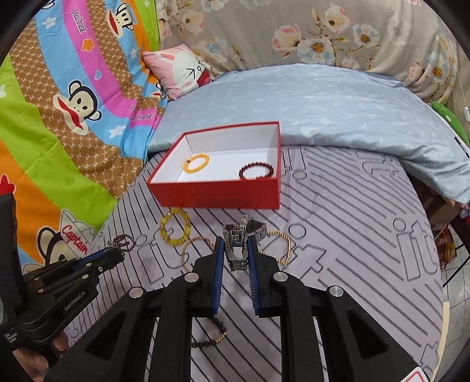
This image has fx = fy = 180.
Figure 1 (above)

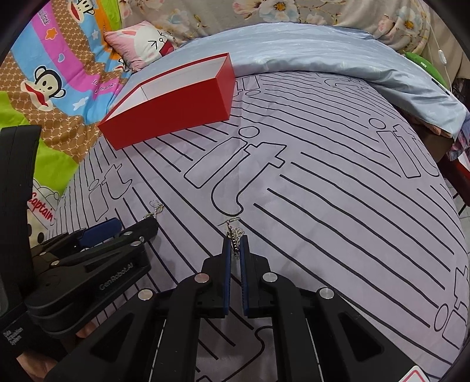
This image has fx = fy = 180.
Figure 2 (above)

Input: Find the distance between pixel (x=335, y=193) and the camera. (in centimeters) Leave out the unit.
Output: 14.0
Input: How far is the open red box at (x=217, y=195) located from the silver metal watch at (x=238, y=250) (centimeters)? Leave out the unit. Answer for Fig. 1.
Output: 16.1
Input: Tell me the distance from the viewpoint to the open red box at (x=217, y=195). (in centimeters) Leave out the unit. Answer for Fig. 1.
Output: 28.0
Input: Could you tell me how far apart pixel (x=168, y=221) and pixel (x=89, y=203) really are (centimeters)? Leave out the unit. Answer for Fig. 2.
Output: 17.3
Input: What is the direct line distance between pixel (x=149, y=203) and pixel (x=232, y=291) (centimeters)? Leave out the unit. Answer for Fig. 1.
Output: 25.3
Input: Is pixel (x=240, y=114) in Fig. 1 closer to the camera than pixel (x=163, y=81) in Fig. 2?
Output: nope
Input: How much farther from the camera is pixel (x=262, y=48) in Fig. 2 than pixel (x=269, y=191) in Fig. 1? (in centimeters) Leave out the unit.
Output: 11.2
